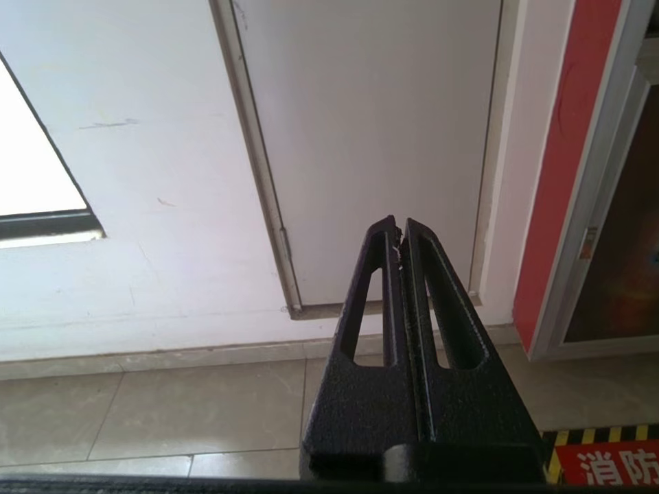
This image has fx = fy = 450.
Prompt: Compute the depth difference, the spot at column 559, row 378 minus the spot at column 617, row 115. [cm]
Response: Roughly 54 centimetres.

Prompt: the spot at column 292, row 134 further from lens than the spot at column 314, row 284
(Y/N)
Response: N.

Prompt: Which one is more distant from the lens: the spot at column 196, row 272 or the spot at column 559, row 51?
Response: The spot at column 196, row 272.

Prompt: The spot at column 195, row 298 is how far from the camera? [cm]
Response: Roughly 130 centimetres.

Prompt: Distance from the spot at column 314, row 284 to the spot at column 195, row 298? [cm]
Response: Roughly 34 centimetres.

